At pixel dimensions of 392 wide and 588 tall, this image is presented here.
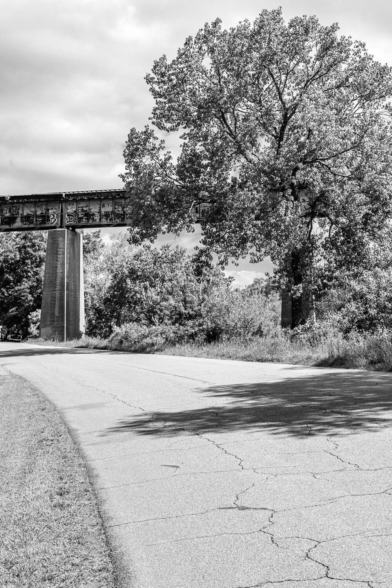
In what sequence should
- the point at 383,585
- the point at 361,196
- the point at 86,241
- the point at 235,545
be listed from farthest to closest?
1. the point at 86,241
2. the point at 361,196
3. the point at 235,545
4. the point at 383,585

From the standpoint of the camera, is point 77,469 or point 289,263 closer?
point 77,469

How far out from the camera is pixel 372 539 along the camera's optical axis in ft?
9.99

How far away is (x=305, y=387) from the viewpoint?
895 cm

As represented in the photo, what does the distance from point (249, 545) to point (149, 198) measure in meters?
21.7

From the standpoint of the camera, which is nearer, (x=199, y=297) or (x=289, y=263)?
(x=289, y=263)

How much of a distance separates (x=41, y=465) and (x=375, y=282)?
16.4 metres

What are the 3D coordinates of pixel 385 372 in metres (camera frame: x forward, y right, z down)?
(10.77, 4.01, 1.67)

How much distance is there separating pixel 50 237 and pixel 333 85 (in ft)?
85.1

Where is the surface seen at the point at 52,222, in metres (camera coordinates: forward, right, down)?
(41.22, -11.63, -5.82)

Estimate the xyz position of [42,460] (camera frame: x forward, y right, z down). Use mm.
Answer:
(5500, -1662, 1802)

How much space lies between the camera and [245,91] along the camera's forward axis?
22.2m

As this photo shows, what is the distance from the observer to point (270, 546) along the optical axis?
3.09 metres

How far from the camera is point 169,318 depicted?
89.2 feet

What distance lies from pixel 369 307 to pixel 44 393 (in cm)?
1285

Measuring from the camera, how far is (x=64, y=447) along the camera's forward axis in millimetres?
6094

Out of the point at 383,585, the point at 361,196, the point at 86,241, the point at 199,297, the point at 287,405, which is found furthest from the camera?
the point at 86,241

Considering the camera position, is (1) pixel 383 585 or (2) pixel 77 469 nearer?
(1) pixel 383 585

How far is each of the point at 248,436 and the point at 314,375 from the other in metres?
5.40

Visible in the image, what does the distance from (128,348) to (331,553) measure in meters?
23.7

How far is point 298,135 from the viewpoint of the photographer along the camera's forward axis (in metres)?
21.5

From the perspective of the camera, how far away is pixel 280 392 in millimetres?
8602

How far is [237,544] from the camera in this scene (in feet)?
10.4
